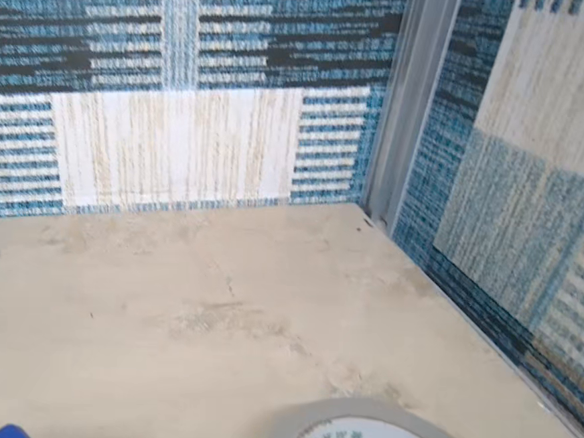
Let me know the depth of the point at (27, 265). [inches] Answer in JSON.
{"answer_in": 13.5}

Let me know the depth of the point at (138, 110). [inches] Answer in JSON.
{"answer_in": 17.7}

Let me know the depth of the point at (551, 276). [inches] Answer in JSON.
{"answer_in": 14.9}

Let me know the depth of the point at (132, 173). [inches] Answer in JSON.
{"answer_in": 18.5}

Let me know the depth of the point at (449, 157). [inches] Answer in JSON.
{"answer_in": 18.8}

Let me know the depth of the point at (42, 13). [inches] Answer in JSON.
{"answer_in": 15.4}

Estimate depth: the point at (427, 341). [inches] Answer in JSON.
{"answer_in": 13.6}

How far apart, point to point, are the point at (42, 13) and the point at (427, 341)? [inches] Answer in JSON.
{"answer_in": 16.1}

